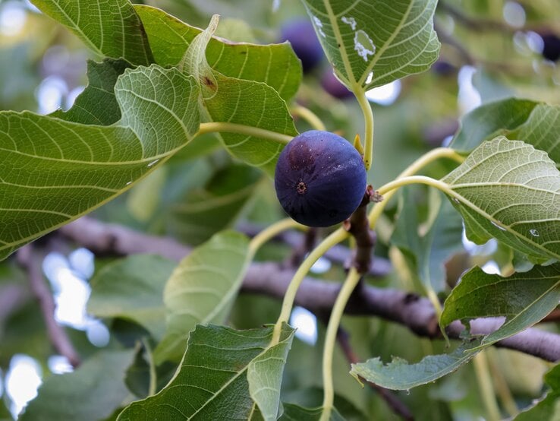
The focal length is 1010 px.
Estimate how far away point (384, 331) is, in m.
0.590
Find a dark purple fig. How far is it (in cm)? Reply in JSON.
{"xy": [319, 178], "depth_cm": 39.7}
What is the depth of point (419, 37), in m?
0.411
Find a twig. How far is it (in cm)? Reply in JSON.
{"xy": [45, 304], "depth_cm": 70.4}
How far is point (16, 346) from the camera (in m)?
0.879
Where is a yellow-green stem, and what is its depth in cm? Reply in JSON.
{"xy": [332, 340], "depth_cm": 47.0}
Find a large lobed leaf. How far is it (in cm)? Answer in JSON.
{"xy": [221, 378], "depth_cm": 43.1}
